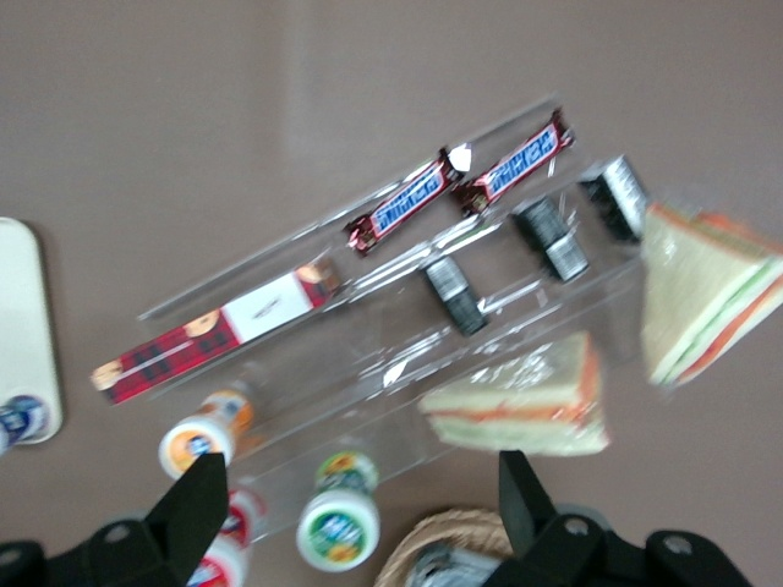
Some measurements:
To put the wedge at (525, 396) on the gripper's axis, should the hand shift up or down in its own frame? It's down.
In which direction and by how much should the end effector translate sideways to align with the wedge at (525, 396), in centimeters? For the wedge at (525, 396): 9.9 cm right.
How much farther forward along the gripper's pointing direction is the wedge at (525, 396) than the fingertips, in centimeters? It's 17.1 cm.
